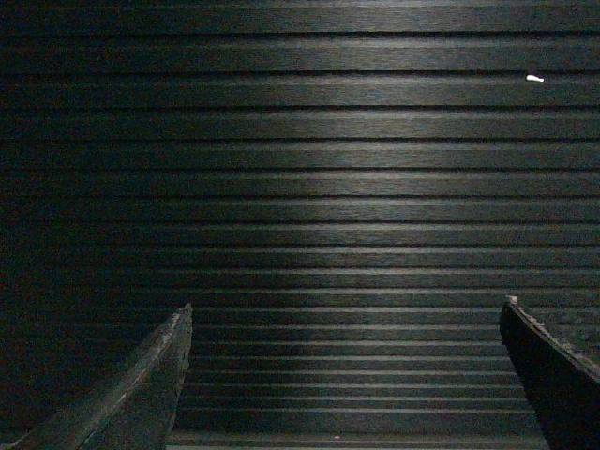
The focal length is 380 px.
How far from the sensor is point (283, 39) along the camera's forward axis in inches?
9.40

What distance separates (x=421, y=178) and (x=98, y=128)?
23.6 centimetres

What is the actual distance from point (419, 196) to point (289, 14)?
0.156m

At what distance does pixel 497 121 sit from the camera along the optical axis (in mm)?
260

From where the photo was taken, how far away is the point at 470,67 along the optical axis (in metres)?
0.244

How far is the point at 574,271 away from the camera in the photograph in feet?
1.050

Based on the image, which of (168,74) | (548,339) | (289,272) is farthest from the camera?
(289,272)

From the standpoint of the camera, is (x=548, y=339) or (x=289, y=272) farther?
(x=289, y=272)

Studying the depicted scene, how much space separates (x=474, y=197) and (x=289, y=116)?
0.503ft

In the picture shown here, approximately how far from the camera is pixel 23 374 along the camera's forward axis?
0.373 m

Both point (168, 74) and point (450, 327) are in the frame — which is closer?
point (168, 74)

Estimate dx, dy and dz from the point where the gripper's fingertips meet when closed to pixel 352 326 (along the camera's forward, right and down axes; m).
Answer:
(0.253, 0.033, 0.066)

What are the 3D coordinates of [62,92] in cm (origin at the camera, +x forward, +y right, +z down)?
(25.3, -16.6, -9.4)

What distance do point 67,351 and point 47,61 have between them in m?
0.262

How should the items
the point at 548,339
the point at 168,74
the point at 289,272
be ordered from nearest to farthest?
the point at 548,339 → the point at 168,74 → the point at 289,272

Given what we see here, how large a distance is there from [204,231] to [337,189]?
0.368ft

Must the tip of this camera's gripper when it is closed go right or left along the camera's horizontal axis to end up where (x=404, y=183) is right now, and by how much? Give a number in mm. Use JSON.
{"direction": "right", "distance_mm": 64}

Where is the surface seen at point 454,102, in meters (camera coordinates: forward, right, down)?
(0.254, 0.099, -0.088)

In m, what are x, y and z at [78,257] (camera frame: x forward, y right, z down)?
(0.318, -0.195, 0.022)

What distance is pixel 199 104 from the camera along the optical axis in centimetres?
25.7

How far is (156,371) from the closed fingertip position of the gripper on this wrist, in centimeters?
4.7

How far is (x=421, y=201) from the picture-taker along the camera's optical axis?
0.292 m

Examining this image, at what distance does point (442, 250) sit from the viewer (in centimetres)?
31.2

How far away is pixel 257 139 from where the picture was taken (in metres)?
0.269

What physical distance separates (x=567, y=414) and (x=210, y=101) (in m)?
0.249

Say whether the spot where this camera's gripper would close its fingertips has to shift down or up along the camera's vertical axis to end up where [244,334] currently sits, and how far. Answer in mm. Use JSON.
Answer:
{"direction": "down", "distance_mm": 75}

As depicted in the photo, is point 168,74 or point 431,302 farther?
point 431,302
